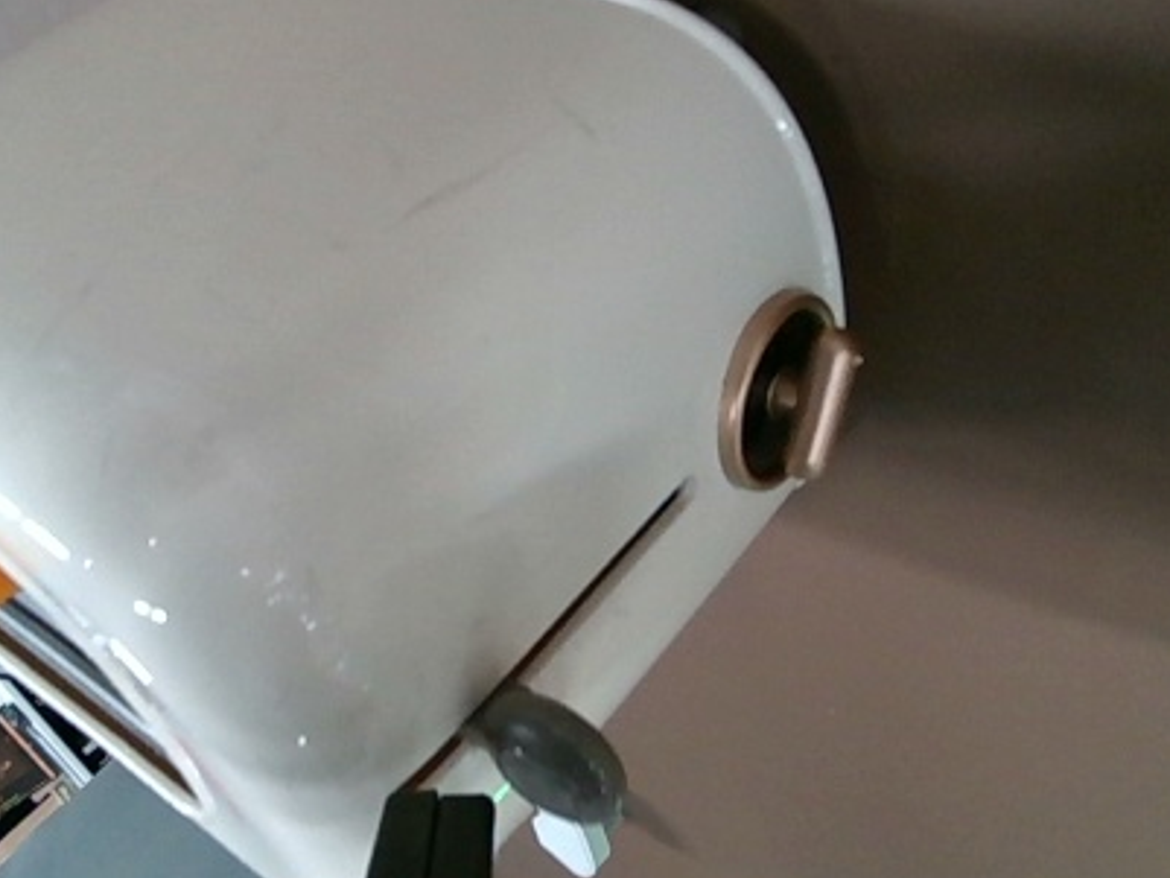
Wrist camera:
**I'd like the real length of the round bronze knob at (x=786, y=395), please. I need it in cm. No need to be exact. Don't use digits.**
four centimetres

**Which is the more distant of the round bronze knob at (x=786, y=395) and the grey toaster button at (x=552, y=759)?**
the round bronze knob

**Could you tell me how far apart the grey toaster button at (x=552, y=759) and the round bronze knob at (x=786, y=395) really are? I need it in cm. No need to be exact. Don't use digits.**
nine centimetres

